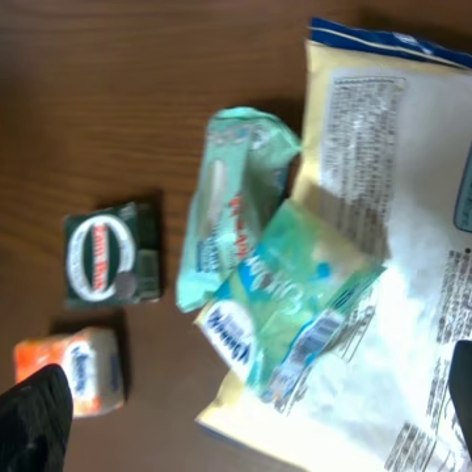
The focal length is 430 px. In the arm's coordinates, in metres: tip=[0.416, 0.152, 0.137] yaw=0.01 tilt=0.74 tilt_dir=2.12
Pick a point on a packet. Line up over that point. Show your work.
Packet: at (273, 316)
Where the gripper would land: (345, 354)
Error right in the image: about -0.022 m
Error up in the image: about 0.016 m
Image right, in the arm's axes = (cos(yaw), sin(yaw)) = (cos(0.01), sin(0.01)) = (1.000, 0.010)
Image up, in the arm's axes = (-sin(yaw), cos(yaw)) = (-0.010, 1.000)
Move = error right * image right + error up * image up = -0.022 * (1.000, 0.010) + 0.016 * (-0.010, 1.000) = (-0.022, 0.016) m
Target = tip + move = (0.416, 0.152) + (-0.022, 0.016) = (0.394, 0.168) m
Length of the move = sqrt((-0.022)^2 + 0.016^2) = 0.027 m
Already lined up (within 0.02 m)? 0.027 >= 0.02, so no
